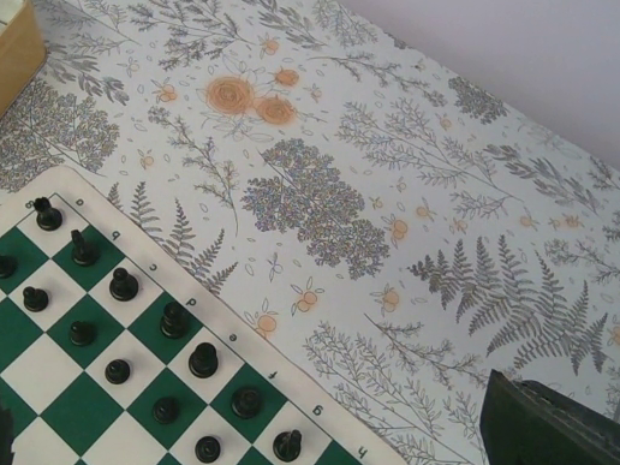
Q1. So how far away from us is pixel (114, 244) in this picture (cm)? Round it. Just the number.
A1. 35

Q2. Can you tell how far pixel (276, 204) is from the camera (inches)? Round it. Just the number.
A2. 16

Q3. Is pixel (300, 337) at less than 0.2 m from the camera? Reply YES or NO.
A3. NO.

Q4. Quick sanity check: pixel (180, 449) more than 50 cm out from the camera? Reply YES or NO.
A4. NO.

